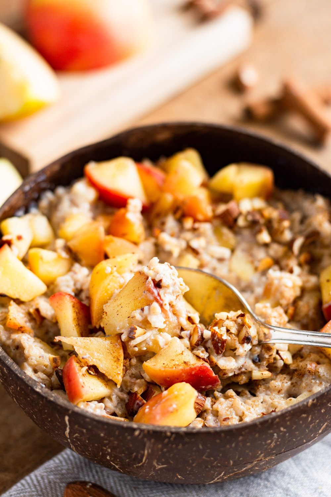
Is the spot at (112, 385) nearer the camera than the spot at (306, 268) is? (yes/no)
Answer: Yes
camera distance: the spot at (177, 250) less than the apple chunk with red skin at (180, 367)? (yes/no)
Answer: No
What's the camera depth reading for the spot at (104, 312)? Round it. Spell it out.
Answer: Twenty-eight centimetres
